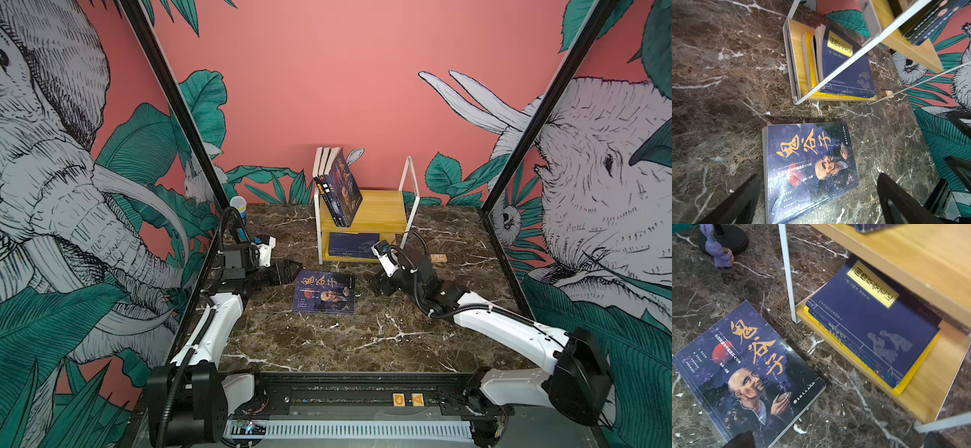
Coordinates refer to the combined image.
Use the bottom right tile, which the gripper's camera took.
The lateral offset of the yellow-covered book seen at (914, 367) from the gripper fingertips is twelve centimetres to the right.
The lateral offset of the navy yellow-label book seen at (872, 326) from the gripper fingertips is six centimetres to the right.
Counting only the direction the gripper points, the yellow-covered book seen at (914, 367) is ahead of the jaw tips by seventeen centimetres.
